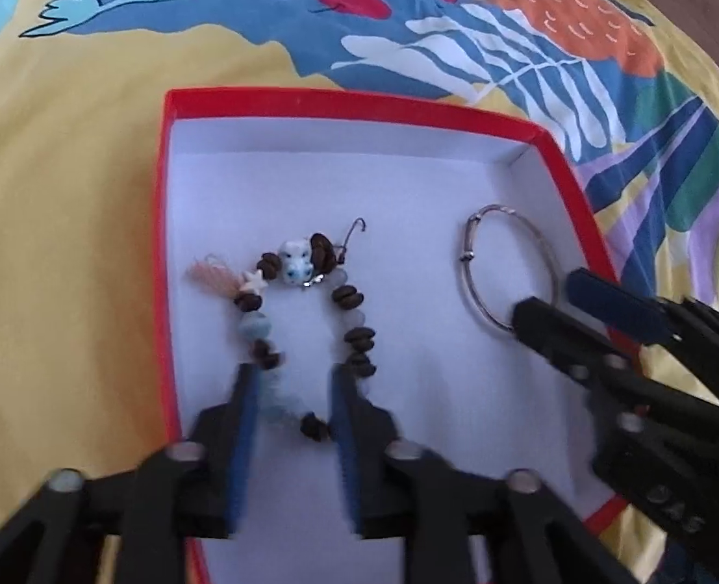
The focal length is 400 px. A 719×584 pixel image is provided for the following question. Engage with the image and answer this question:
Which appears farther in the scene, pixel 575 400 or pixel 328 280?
pixel 575 400

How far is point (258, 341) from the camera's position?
13.8cm

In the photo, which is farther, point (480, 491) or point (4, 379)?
point (4, 379)

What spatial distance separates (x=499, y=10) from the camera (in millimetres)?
358

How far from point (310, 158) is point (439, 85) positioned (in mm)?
107

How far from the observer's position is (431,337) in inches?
6.65

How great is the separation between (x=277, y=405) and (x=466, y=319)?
3.69 inches

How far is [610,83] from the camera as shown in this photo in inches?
13.32

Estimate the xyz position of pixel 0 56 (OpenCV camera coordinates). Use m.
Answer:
(-0.211, -0.144, 0.134)

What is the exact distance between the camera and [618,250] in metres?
0.23

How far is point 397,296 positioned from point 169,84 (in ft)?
0.50

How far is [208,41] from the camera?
0.599 ft

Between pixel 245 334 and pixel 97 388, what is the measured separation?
0.06 meters

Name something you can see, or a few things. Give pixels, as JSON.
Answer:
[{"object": "beaded bracelet", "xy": [353, 299]}, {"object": "thin silver bangle", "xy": [534, 246]}, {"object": "red-rimmed white box", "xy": [169, 249]}]

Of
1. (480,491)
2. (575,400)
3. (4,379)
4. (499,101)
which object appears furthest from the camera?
(499,101)

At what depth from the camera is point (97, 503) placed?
0.198 feet

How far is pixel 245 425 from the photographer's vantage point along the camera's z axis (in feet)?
0.30

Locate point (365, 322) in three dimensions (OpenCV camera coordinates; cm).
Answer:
(0.3, 1.2, 15.9)
